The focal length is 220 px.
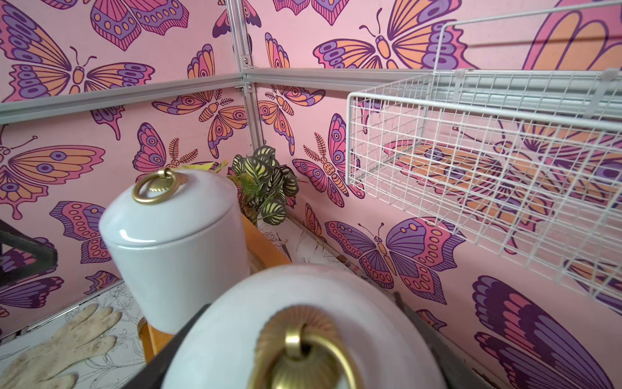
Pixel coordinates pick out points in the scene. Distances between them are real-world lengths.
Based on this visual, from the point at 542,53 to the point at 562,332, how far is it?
32.4 cm

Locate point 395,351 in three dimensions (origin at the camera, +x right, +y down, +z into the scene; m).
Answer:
(0.024, 0.042, 0.064)

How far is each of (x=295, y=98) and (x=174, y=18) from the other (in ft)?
1.06

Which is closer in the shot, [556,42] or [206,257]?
[206,257]

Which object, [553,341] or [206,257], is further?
[553,341]

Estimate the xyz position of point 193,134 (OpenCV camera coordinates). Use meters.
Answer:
(-0.329, -0.155, 0.606)

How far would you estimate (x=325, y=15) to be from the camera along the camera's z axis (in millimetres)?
393

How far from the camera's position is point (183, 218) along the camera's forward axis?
115 millimetres

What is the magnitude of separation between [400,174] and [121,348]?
24.05 inches

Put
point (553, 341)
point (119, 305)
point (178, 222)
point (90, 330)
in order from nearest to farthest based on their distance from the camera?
1. point (178, 222)
2. point (553, 341)
3. point (90, 330)
4. point (119, 305)

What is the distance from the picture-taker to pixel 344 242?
1.912ft

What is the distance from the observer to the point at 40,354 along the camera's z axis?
1.327ft

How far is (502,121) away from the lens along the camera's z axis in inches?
10.54

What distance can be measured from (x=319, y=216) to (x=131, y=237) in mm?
538

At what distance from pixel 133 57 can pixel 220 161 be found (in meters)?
0.30

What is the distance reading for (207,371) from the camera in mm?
60

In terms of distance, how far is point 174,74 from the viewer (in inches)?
20.90

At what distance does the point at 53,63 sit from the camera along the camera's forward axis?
0.40 meters

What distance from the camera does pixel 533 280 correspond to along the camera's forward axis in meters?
0.31

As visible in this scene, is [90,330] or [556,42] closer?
[556,42]

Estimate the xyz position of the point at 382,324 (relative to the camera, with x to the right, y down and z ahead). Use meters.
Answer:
(0.022, 0.037, 0.069)

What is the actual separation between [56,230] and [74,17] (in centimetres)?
42.1

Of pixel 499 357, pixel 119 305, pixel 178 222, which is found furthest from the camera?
pixel 119 305
